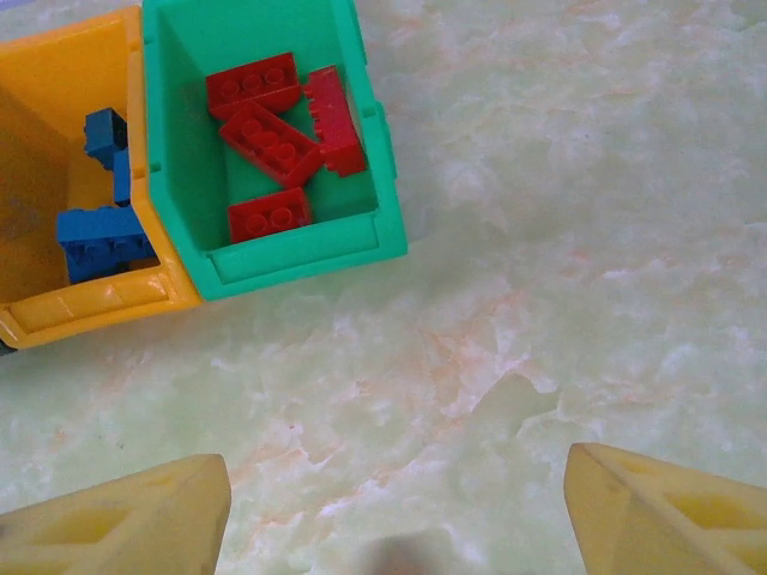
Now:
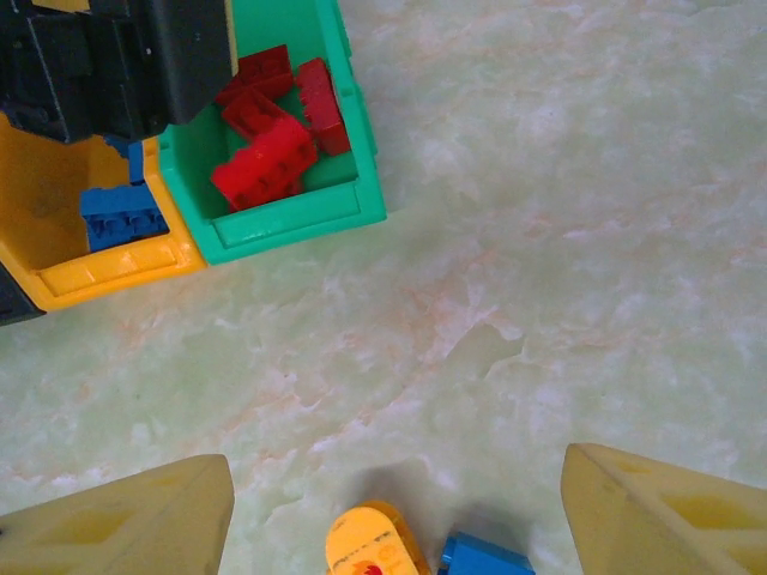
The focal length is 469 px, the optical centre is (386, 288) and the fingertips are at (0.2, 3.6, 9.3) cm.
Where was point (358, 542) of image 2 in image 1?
out of view
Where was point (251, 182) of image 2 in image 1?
[253, 209]
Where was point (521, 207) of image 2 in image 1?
[555, 242]
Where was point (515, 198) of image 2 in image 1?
[549, 231]
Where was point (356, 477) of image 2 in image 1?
[371, 547]
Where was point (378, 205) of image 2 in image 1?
[399, 239]
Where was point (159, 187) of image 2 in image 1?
[149, 214]
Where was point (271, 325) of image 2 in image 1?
[274, 368]
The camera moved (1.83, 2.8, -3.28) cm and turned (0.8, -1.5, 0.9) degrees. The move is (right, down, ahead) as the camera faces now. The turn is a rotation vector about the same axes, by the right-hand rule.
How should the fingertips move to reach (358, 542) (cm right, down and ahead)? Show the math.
Match in image 1: out of view, so can't triangulate
Depth by eye: about 23.2 cm
Right of the camera = (x - centre x) * depth / focal length = (358 - 386) * 23.2 / 469 = -1.4 cm
Down from the camera = (y - centre y) * depth / focal length = (542 - 288) * 23.2 / 469 = 12.6 cm
From the fingertips = (right, down, depth) - fingertips = (-1.4, 12.6, 23.2) - (0.2, 3.6, 9.3) = (-1.6, 9.0, 13.9) cm
Between the fingers? no
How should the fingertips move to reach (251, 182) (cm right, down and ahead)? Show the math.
Match in image 1: (253, 209)
Lens distortion: small
Corrected for the turn = (253, 209) rotated by (-0.8, 1.5, -0.9) degrees = (265, 218)
Disparity in y = 218 - 182 = 36 px
Pixels from centre = 218 - 288 = -70 px
Depth = (focal length * move down - pixels from centre * move ahead) / disparity = (469 * 2.8 - (-70) * (-3.28)) / 36 = (1313.2 - 229.6) / 36 = 1083.6 / 36 = 30.1 cm
Right of the camera = (x - centre x) * depth / focal length = (251 - 386) * 30.1 / 469 = -8.7 cm
Down from the camera = (y - centre y) * depth / focal length = (182 - 288) * 30.1 / 469 = -6.8 cm
From the fingertips = (right, down, depth) - fingertips = (-8.7, -6.8, 30.1) - (0.2, 3.6, 9.3) = (-8.9, -10.4, 20.8) cm
Between the fingers? no
